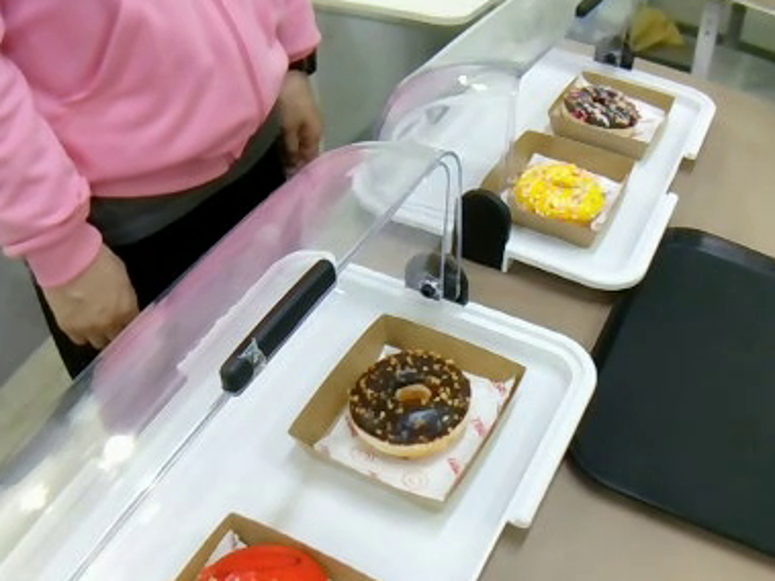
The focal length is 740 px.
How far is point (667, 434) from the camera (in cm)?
56.9
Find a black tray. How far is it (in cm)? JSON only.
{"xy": [731, 418], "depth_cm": 58.0}
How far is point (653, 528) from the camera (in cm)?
51.5
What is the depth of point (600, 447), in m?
0.56
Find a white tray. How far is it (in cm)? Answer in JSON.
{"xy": [244, 467], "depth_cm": 54.7}
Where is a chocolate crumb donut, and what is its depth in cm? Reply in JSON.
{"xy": [407, 406], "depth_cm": 54.8}
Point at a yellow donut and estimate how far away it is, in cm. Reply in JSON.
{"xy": [557, 191], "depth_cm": 71.9}
